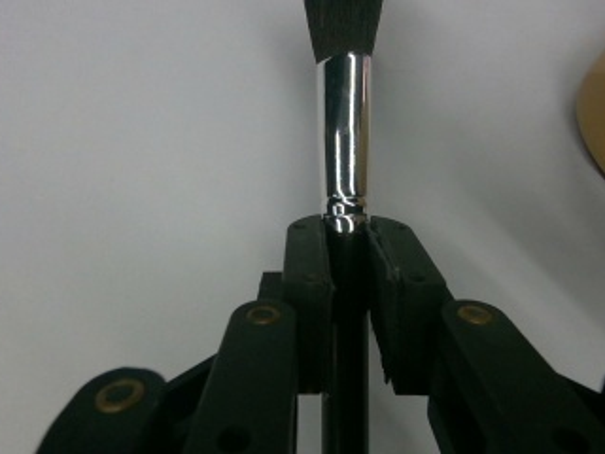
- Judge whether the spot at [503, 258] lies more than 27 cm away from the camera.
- no
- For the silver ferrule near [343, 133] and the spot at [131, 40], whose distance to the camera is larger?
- the spot at [131, 40]
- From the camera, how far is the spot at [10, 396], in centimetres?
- approximately 13.2 cm
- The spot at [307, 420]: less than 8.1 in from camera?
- yes
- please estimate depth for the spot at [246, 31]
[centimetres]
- approximately 13.8 cm
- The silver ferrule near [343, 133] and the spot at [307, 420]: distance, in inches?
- approximately 2.9 in
